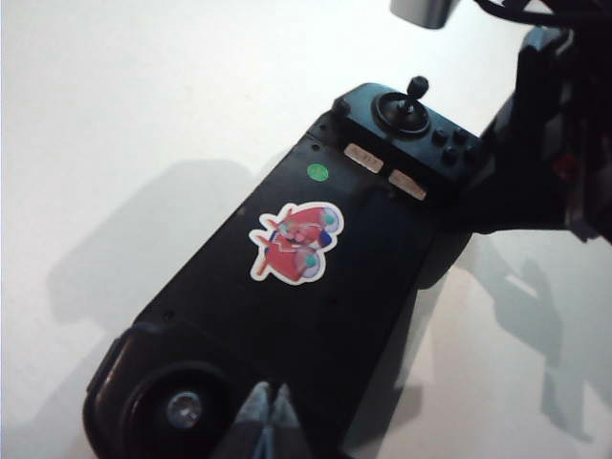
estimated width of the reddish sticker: 3.3 cm.
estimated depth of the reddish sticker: 17.1 cm.
